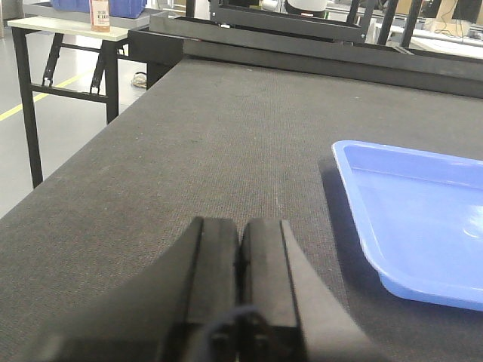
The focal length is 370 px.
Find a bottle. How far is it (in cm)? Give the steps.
Position in the image: (99, 15)
Edge pixels: (90, 16), (108, 15)
Span in the image = √((108 - 90)² + (16 - 15)²) = 18 px
Physical span ≈ 6.0 cm
Depth = focal length × physical span / span in the image = 370 × 6.0 / 18 = 123.3 cm
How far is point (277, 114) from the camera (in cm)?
66.1
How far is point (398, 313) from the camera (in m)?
0.279
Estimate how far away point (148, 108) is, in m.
0.616
